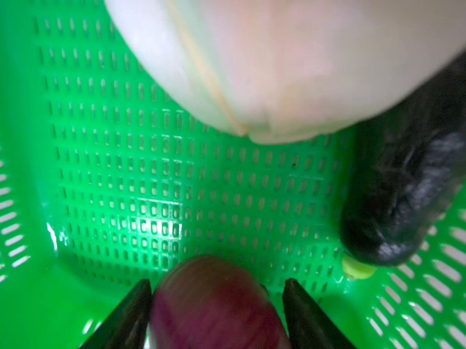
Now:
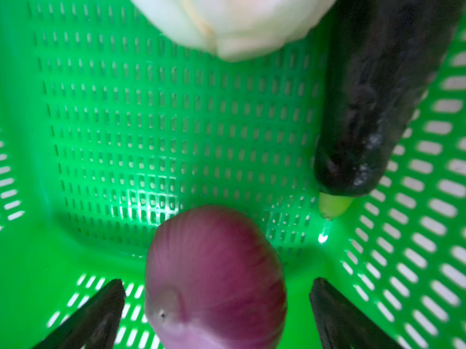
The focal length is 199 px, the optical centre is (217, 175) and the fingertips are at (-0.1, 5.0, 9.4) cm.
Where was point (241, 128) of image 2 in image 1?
[261, 178]
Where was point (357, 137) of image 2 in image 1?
[388, 214]
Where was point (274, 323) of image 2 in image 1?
out of view
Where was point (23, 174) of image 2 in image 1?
[29, 218]
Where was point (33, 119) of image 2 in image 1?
[41, 161]
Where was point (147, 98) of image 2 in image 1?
[163, 145]
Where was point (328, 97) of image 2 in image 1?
[358, 172]
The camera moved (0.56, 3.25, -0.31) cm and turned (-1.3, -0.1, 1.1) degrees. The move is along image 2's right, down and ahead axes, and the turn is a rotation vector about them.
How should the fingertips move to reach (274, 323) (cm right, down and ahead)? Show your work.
In image 1: out of view, so can't triangulate
Depth by eye ≈ 9.0 cm
Right of the camera ≈ 2.6 cm
Down from the camera ≈ 6.3 cm
Offset = (right, down, depth) - fingertips = (2.6, 6.3, 9.0) - (-0.1, 5.0, 9.4) = (2.7, 1.3, -0.4) cm
Between the fingers? maybe
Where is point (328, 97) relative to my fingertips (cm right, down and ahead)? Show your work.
In image 1: (358, 172)
Lens distortion: small
Corrected for the turn = (358, 172) rotated by (1.3, 0.1, -1.1) degrees = (359, 165)
Parallax in y = 165 - 97 = 68 px
Pixels from centre = 165 - 175 = -10 px
Depth = (focal length · move down - pixels from centre · move ahead) / parallax = (199 · 3.25 - (-10) · (-0.31)) / 68 = (646.75 - 3.1) / 68 = 643.65 / 68 = 9.5 cm
Right of the camera ≈ 5.3 cm
Down from the camera ≈ -3.5 cm
Offset = (right, down, depth) - fingertips = (5.3, -3.5, 9.5) - (-0.1, 5.0, 9.4) = (5.4, -8.5, 0.1) cm
Between the fingers? no
